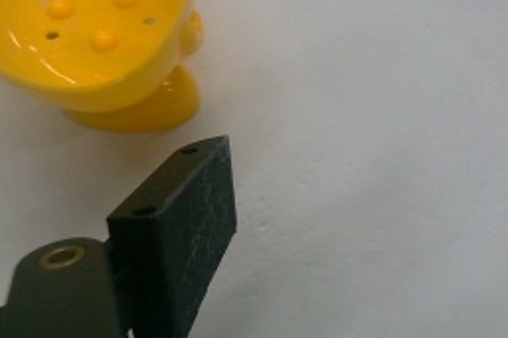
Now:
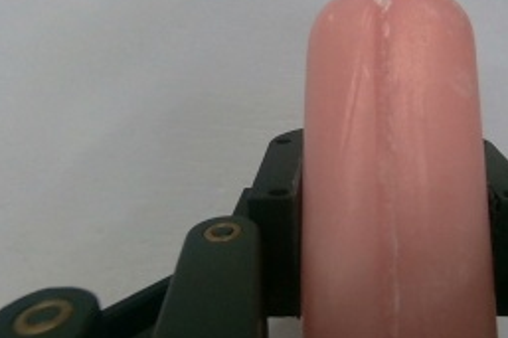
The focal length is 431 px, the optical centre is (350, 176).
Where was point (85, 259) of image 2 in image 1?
[464, 42]
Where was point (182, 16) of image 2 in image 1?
out of view
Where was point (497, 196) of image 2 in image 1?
on the gripper
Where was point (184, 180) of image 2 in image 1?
out of view
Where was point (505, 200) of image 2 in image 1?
on the gripper
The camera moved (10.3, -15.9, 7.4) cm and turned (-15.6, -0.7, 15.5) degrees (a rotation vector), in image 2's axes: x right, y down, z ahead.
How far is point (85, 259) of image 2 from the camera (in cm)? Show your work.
Match in image 1: (464, 42)
Lens distortion: small
Corrected for the turn = (464, 42) rotated by (15.6, 0.7, -15.5) degrees = (423, -134)
Disparity in y = -134 − 259 = -393 px
Pixels from centre = -134 − 176 = -310 px
Depth = (focal length × move down − pixels from centre × move ahead) ÷ disparity = (431 × (-15.9) − (-310) × 7.4) ÷ (-393) = (-6852.9 − (-2294)) ÷ (-393) = -4558.9 ÷ (-393) = 11.6 cm
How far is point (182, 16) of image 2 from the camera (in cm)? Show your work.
Match in image 1: out of view, so can't triangulate
Estimated depth ≈ 13.5 cm
